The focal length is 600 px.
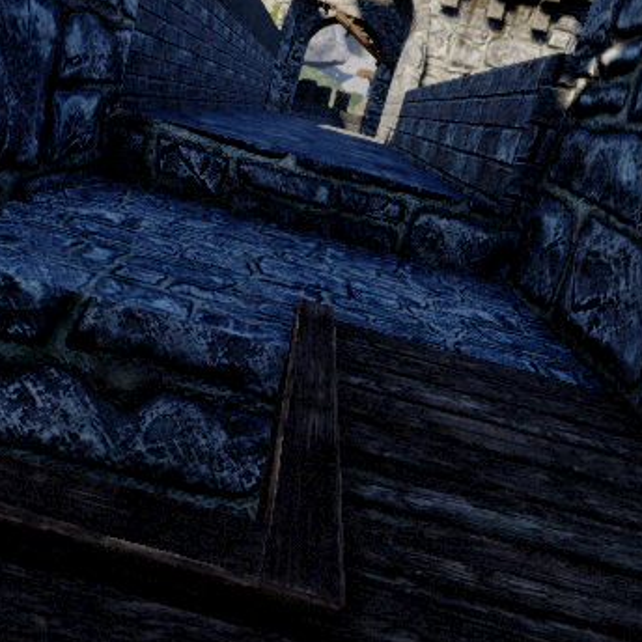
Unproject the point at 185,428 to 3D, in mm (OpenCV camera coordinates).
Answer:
(-496, 371, 2232)

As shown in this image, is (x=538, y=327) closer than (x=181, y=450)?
No

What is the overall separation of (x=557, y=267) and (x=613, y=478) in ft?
5.49

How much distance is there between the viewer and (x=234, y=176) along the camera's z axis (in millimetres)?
3772

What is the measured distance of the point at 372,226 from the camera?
3881mm

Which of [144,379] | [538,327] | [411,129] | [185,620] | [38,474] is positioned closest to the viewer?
[185,620]

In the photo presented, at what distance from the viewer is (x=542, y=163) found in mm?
3732

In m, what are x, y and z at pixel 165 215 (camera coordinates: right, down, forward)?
(-0.89, -0.61, 3.31)

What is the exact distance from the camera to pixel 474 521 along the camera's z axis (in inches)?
57.3

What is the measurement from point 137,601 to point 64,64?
2.72 metres

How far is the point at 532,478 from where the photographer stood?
171cm

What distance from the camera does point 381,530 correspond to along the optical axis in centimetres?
133

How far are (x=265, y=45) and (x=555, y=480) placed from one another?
10310 mm

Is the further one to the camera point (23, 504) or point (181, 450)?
point (181, 450)

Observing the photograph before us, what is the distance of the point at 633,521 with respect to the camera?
1.67 m

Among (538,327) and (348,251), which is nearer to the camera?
(538,327)

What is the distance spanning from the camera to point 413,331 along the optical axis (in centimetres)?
266

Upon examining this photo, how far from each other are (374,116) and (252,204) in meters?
17.9

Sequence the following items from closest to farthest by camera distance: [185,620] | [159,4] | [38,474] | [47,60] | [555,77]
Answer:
1. [185,620]
2. [38,474]
3. [47,60]
4. [555,77]
5. [159,4]

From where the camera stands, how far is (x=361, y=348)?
7.35 ft

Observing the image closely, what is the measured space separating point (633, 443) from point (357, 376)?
37.6 inches

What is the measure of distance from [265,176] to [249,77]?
649 centimetres

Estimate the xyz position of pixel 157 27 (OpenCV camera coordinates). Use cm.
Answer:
(-123, -221, 414)
